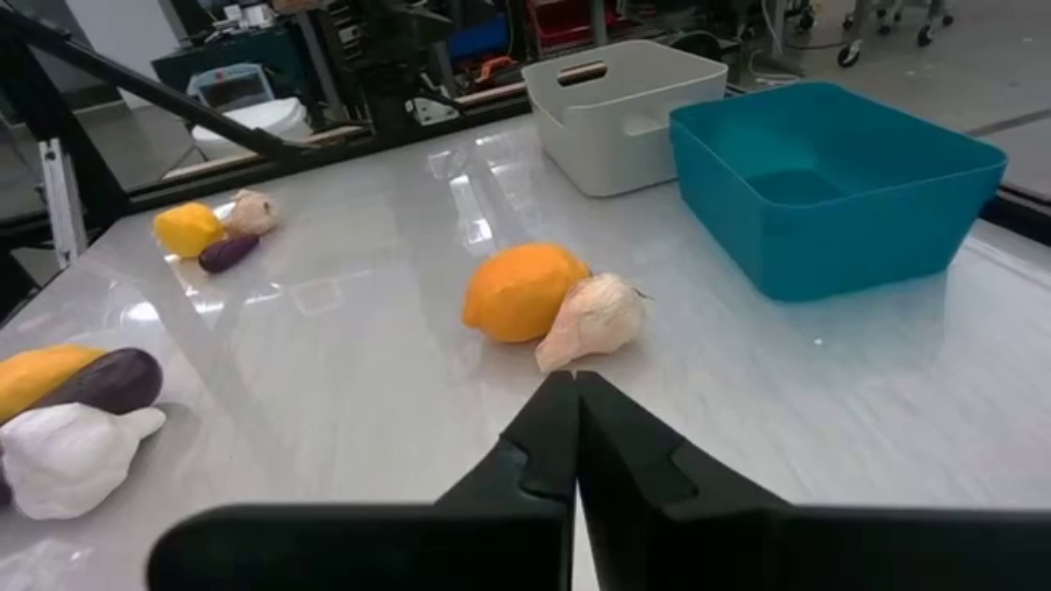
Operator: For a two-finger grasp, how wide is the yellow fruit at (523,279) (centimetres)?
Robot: Roughly 5.2 centimetres.
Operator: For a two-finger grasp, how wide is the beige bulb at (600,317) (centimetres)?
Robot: Roughly 5.0 centimetres.
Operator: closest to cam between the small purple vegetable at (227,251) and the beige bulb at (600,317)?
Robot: The beige bulb.
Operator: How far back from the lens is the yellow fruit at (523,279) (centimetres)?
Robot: Roughly 29.9 centimetres.
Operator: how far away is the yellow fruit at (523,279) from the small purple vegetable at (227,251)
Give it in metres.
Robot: Roughly 0.311 metres.
